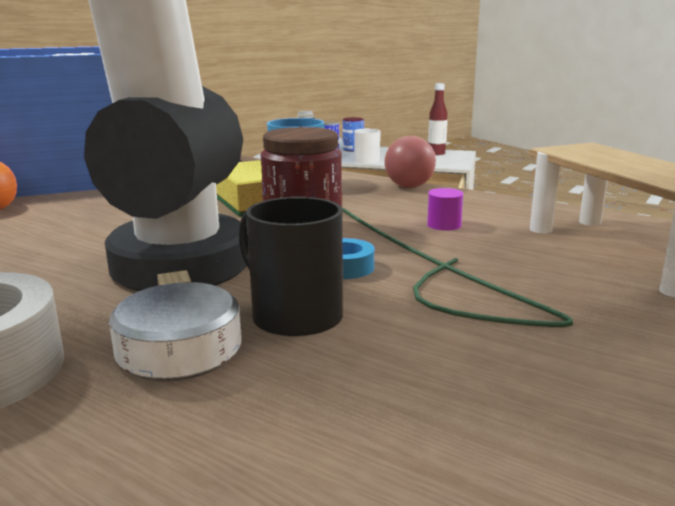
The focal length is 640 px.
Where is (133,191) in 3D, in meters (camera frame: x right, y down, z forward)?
(-0.163, -0.050, 0.514)

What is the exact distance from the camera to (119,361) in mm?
415

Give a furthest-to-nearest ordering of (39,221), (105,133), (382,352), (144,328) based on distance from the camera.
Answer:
(39,221) > (105,133) > (382,352) > (144,328)

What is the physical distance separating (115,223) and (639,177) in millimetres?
532

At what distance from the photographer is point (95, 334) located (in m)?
0.468

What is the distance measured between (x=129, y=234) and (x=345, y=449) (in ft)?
1.046

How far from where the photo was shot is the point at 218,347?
41.3 cm

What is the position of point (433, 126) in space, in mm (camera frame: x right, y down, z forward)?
(319, -423, 2140)

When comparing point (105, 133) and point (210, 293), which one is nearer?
point (210, 293)

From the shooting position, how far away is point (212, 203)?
558 millimetres

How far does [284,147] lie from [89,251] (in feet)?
0.712

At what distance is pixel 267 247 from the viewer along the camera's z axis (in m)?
0.444

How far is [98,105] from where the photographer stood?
0.814 metres

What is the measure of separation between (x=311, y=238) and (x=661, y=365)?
0.806 ft

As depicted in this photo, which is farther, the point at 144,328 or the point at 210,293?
the point at 210,293

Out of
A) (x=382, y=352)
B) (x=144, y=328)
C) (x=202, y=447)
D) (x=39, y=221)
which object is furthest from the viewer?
(x=39, y=221)

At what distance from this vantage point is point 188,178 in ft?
1.638

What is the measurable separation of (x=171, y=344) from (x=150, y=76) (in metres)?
0.223

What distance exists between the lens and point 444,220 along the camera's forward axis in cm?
67.6

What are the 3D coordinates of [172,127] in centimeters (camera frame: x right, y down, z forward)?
(-12.5, -9.5, 48.7)

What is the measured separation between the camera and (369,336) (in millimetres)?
462

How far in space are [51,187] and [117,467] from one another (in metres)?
0.590

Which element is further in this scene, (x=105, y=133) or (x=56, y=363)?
(x=105, y=133)
